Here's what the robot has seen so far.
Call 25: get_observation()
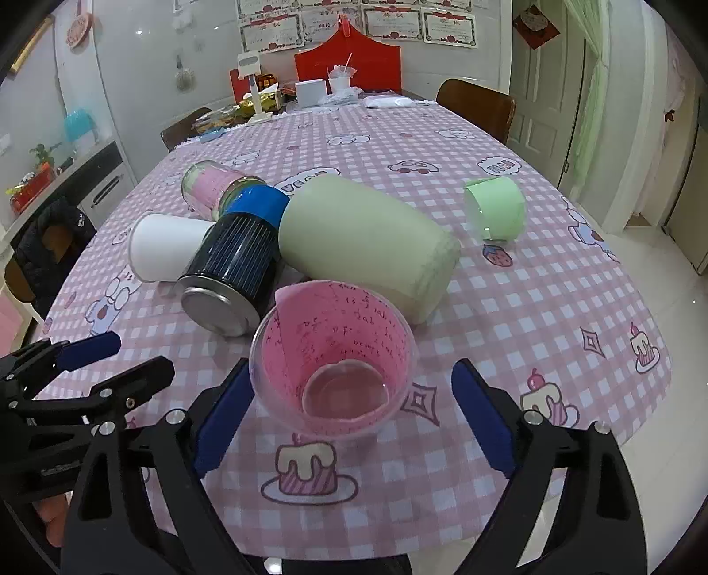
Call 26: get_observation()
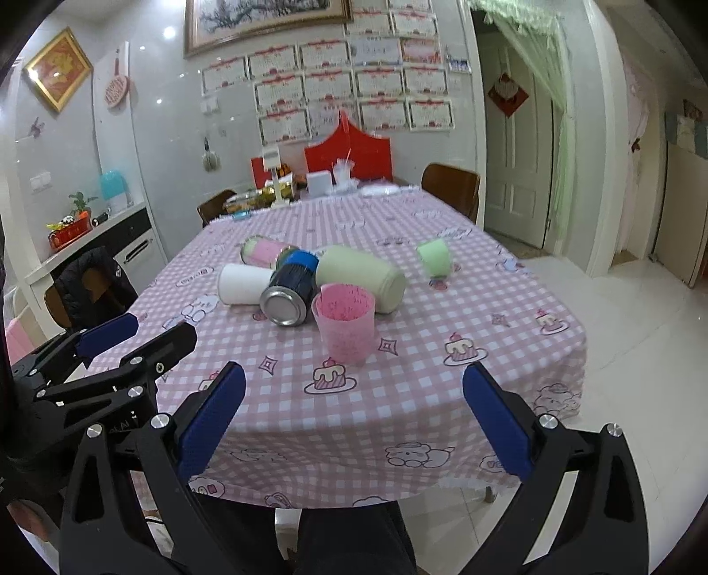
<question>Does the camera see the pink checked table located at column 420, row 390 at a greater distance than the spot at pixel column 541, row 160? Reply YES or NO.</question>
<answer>NO</answer>
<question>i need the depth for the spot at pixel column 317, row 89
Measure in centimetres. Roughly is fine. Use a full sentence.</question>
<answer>Measured from the camera, the spot at pixel column 317, row 89 is 116 centimeters away.</answer>
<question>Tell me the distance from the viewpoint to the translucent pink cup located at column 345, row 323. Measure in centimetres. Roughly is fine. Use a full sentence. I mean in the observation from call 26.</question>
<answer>The depth of the translucent pink cup located at column 345, row 323 is 26 centimeters.</answer>
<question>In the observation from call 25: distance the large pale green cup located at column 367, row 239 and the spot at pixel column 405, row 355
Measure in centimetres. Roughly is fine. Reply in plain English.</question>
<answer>Straight-line distance, the large pale green cup located at column 367, row 239 to the spot at pixel column 405, row 355: 7 centimeters.</answer>
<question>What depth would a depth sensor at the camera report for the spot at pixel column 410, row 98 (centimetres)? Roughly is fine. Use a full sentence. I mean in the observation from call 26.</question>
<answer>The distance from the camera to the spot at pixel column 410, row 98 is 123 centimeters.</answer>
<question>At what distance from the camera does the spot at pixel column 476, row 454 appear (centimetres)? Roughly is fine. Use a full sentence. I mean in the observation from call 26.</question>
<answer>Measured from the camera, the spot at pixel column 476, row 454 is 30 centimeters away.</answer>
